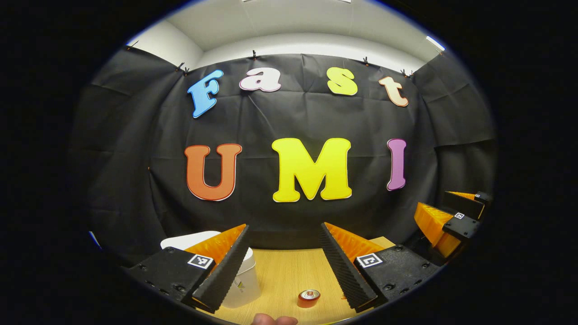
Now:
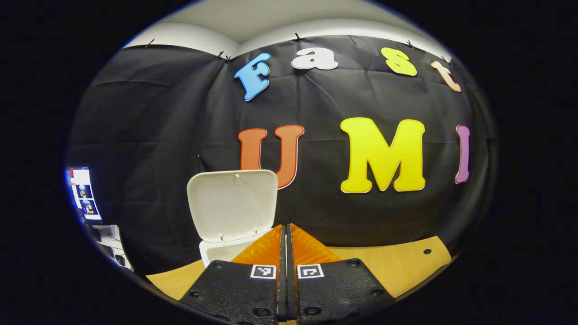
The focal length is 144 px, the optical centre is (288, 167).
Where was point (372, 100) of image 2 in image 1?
[304, 122]
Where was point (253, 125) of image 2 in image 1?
[198, 141]
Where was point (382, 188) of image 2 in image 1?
[309, 198]
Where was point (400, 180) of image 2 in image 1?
[326, 190]
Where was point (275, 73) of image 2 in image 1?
[223, 92]
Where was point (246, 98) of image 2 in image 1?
[194, 115]
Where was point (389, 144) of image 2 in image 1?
[314, 160]
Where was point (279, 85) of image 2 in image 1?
[225, 104]
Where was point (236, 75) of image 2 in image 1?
[189, 90]
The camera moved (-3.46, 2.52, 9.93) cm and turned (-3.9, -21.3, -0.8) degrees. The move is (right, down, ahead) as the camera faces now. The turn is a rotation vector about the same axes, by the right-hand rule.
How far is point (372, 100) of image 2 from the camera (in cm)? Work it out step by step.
In image 1: (304, 122)
Lens distortion: too large to triangulate
Estimated depth ≈ 43.6 cm
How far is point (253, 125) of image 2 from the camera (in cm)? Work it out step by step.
In image 1: (198, 141)
Lens distortion: too large to triangulate
Estimated depth ≈ 62.4 cm
